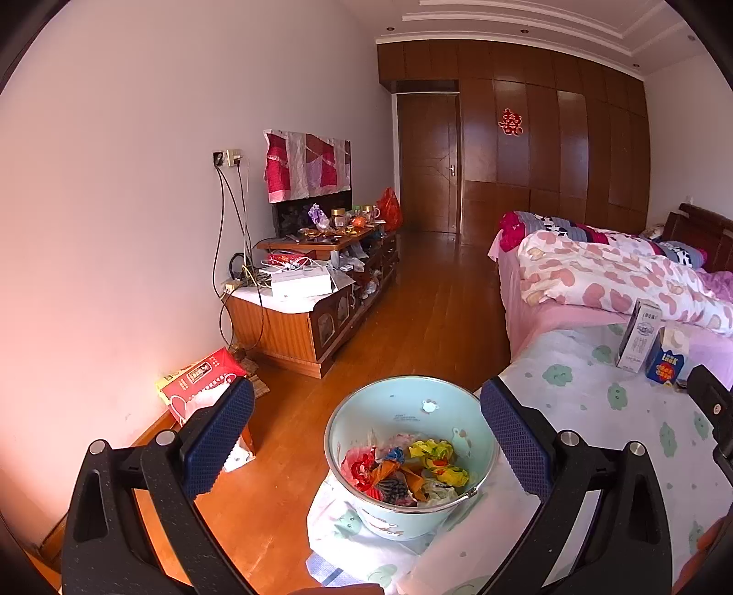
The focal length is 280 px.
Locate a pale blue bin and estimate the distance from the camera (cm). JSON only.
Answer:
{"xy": [408, 412], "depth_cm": 43.9}

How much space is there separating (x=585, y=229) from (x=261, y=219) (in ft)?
6.962

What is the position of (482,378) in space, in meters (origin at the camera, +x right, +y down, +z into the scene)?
(0.556, 0.375, 1.251)

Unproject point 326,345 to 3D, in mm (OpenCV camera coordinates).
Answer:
(-188, 211, 1313)

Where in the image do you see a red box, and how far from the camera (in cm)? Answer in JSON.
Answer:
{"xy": [197, 380], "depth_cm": 90.0}

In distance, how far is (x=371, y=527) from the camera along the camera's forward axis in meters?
0.336

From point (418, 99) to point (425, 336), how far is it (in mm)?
3504

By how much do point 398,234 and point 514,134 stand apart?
2.099m

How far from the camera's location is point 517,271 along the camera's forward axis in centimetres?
133.3

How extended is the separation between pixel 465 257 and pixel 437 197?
1310 mm

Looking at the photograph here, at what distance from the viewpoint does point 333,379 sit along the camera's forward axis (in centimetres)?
129.1

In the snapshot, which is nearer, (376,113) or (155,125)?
(155,125)

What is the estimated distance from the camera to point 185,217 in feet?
3.179

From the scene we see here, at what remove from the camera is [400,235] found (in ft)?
12.498

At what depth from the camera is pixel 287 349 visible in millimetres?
1258

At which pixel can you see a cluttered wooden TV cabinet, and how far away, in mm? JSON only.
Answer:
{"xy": [282, 332], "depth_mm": 1215}

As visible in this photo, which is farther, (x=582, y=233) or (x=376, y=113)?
(x=376, y=113)

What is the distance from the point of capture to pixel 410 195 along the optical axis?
392.8 cm

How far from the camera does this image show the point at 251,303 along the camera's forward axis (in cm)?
119.1

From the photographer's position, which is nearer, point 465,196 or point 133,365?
point 133,365
